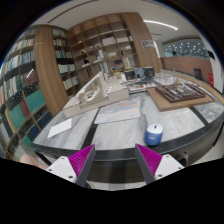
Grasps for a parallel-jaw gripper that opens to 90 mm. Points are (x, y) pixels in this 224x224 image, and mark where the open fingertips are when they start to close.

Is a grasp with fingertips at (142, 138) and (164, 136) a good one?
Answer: Yes

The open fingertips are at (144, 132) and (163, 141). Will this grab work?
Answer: Yes

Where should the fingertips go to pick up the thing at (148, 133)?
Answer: [[143, 135], [164, 137]]

